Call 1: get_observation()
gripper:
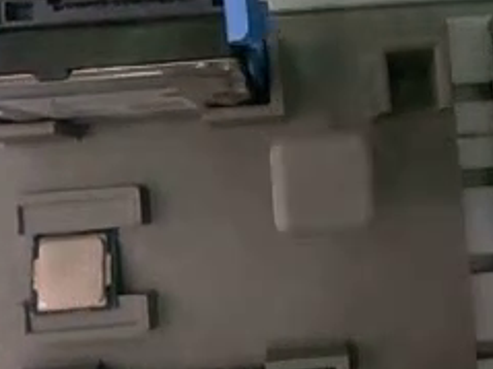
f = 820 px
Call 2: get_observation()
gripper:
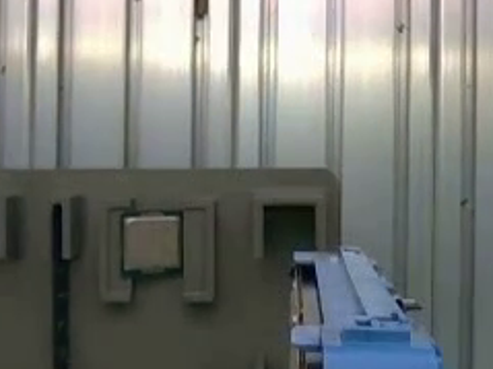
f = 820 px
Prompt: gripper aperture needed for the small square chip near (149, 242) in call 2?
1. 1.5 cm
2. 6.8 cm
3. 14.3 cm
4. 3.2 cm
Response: 4

